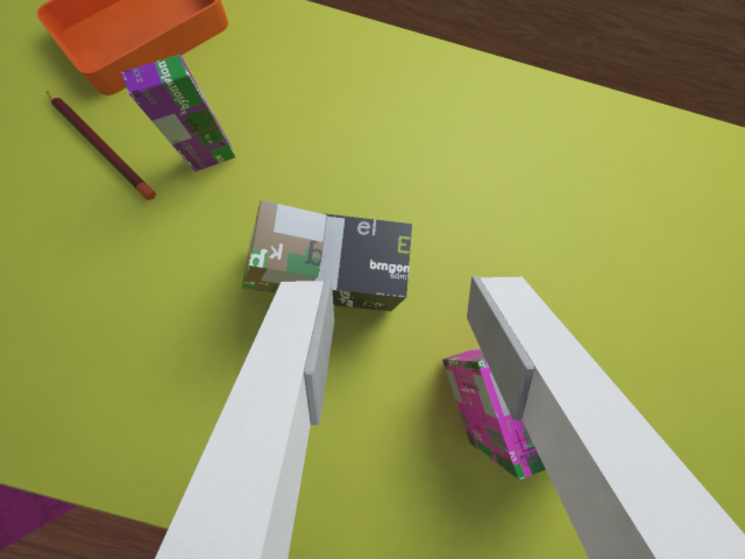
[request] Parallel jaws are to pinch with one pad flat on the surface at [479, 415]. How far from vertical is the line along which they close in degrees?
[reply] 90 degrees
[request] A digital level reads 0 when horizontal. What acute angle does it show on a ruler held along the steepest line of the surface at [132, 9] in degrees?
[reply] 0 degrees
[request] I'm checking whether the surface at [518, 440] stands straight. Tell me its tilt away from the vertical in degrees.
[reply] 90 degrees
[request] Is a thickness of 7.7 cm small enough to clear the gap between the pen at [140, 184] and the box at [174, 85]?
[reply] no
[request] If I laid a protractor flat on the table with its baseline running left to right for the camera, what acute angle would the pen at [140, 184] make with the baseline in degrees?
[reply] 44 degrees
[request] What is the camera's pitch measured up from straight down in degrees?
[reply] 12 degrees
